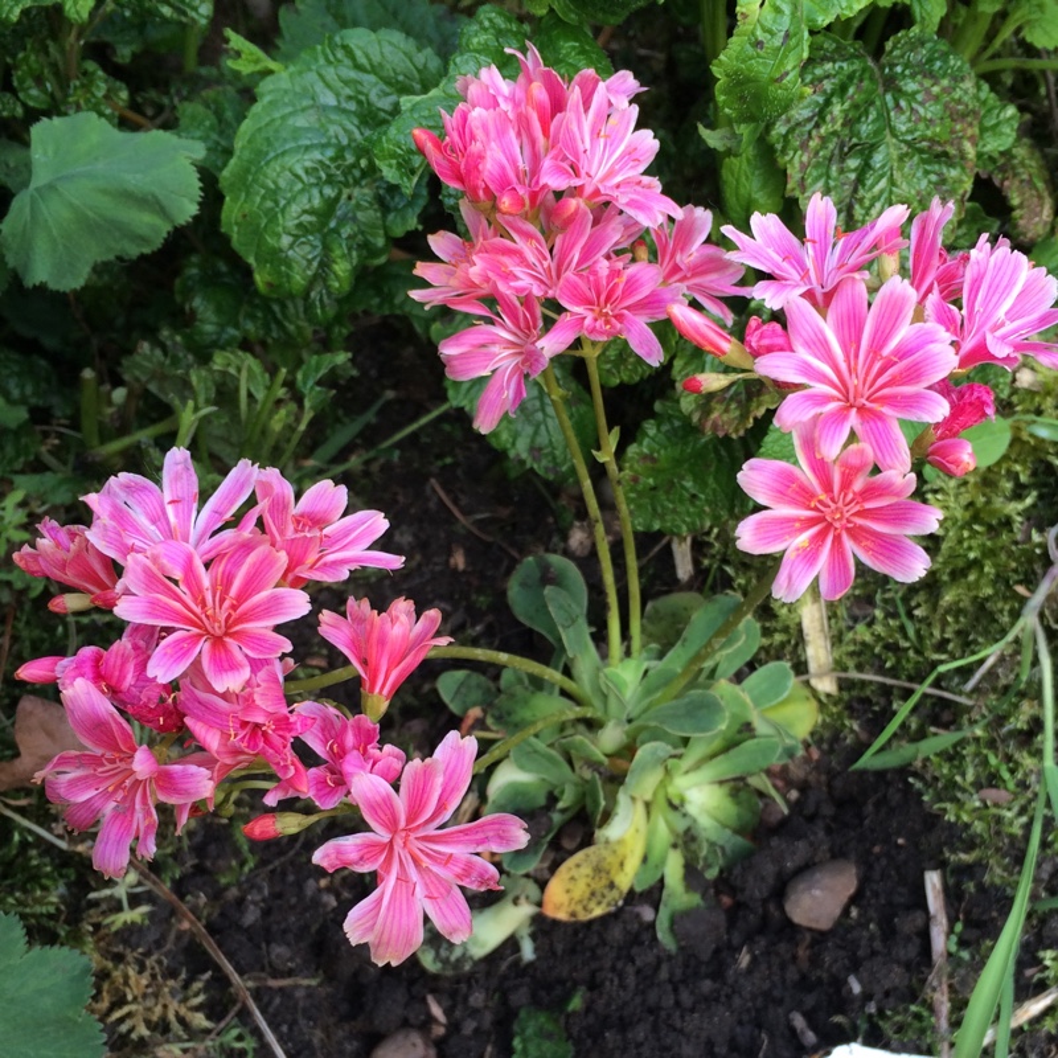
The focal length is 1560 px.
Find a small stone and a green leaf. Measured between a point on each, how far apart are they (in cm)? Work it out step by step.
Small stone: at (820, 894), depth ≈ 30.4 cm
Green leaf: at (319, 162), depth ≈ 30.5 cm
Gap across the image ≈ 17.4 cm
Depth gap = 30.5 − 30.4 = 0.1 cm
Distance = √(gap across the image² + depth gap²) = √(17.4² + 0.1²) = 17.4 cm
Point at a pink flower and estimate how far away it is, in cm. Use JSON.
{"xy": [418, 853], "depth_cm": 23.6}
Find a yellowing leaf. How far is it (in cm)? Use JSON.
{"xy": [598, 874], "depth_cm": 29.6}
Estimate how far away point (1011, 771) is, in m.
0.318
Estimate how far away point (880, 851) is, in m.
0.314
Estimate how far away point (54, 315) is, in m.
0.344
